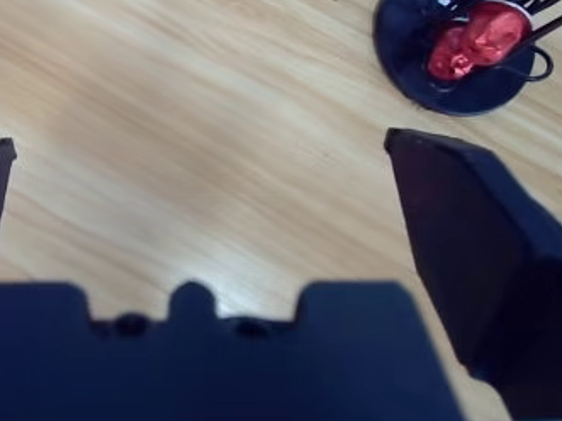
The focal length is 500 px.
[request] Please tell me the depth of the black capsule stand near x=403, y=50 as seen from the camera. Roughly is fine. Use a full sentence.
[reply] The camera is separated from the black capsule stand near x=403, y=50 by 35 cm.
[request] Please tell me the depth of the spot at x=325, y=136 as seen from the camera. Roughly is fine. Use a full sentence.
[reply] The camera is separated from the spot at x=325, y=136 by 34 cm.
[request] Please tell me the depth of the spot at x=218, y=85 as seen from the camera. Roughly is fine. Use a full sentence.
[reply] The camera is separated from the spot at x=218, y=85 by 32 cm.
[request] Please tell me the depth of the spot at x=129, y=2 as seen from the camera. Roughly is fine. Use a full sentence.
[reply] The camera is separated from the spot at x=129, y=2 by 31 cm.
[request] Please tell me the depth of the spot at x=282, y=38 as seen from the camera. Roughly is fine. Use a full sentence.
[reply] The camera is separated from the spot at x=282, y=38 by 33 cm.
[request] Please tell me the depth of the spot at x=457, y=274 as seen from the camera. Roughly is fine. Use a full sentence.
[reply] The camera is separated from the spot at x=457, y=274 by 10 cm.
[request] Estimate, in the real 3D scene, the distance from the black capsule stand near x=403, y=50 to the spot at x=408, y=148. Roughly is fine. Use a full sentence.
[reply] The segment joining the black capsule stand near x=403, y=50 and the spot at x=408, y=148 has a length of 25 cm.
